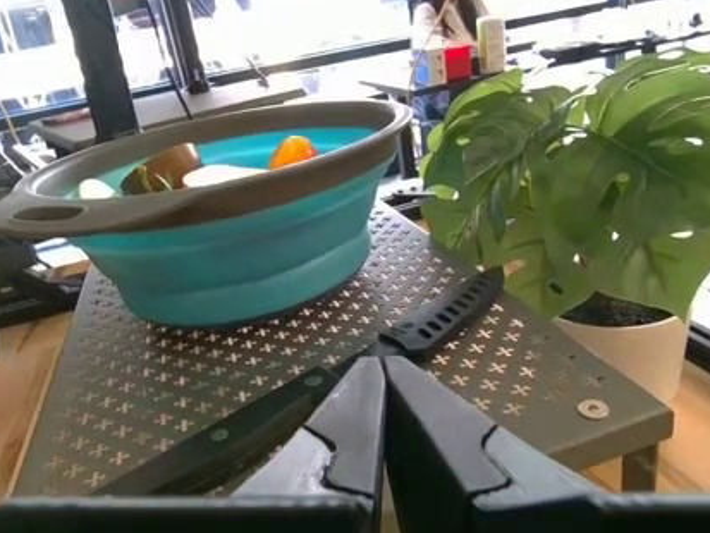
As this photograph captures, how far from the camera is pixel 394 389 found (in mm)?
89

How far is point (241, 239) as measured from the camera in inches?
8.91

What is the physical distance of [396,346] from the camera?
0.226 meters

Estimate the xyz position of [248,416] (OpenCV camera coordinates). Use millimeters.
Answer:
(-37, 52, 190)

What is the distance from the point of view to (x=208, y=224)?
8.38 inches

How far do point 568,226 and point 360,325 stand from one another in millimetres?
105

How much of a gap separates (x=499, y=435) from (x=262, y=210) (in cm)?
16.1

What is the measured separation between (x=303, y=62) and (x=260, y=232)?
11.405 ft

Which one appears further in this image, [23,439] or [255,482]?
[23,439]

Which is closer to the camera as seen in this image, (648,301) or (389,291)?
(648,301)

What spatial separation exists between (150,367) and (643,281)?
8.90 inches

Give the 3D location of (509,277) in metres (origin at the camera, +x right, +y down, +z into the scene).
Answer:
(0.080, 0.006, 0.292)

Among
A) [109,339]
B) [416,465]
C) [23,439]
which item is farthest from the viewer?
[23,439]

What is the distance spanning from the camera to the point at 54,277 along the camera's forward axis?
69.1 centimetres

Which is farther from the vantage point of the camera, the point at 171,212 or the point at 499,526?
the point at 171,212

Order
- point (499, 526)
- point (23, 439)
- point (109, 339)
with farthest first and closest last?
1. point (23, 439)
2. point (109, 339)
3. point (499, 526)

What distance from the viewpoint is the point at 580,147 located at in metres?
0.263

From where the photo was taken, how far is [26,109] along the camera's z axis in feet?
10.321

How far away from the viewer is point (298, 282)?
26.0cm

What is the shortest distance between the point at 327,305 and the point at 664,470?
0.735ft

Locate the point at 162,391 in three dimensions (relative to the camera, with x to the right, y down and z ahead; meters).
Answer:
(-0.082, 0.053, 0.233)

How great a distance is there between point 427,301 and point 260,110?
19.0cm

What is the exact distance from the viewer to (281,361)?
0.242 m
